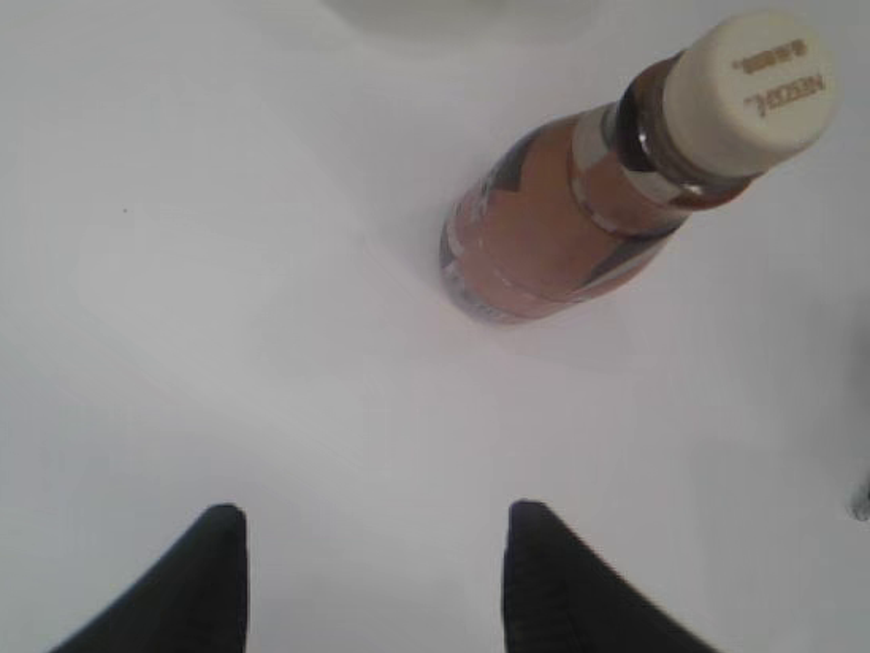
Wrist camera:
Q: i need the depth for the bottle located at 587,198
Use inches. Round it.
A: roughly 8 in
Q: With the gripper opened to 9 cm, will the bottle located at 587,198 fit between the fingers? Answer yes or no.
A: yes
